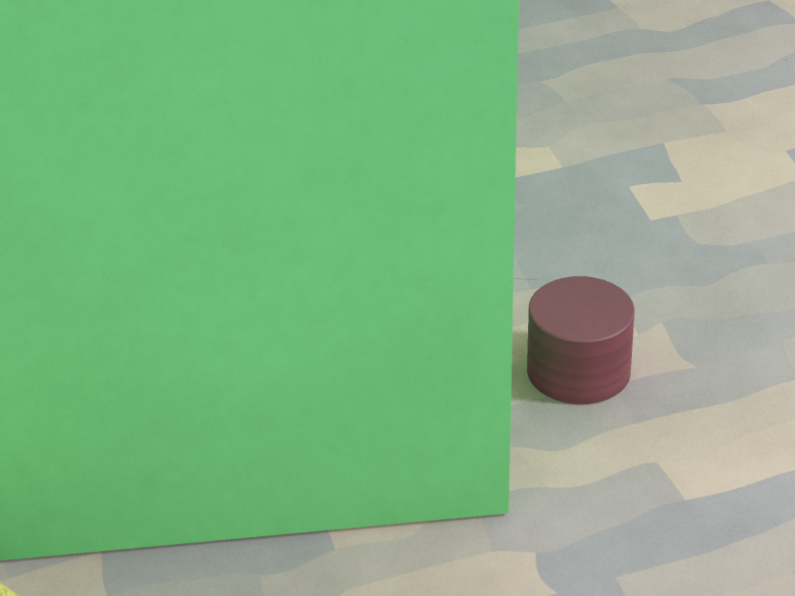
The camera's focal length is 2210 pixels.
The segment joining point (299, 115) and the cylinder at pixel (580, 340) has a length of 154mm.
The camera is separated from point (186, 494) by 631mm.
From the viewpoint of this photo, the cylinder at pixel (580, 340) is 673mm away.
Seen from the camera, point (299, 115) lies at a depth of 556mm.
Straight-line distance, point (186, 494) to point (216, 396): 37mm.
The distance between the lens and point (352, 427) is 622mm.
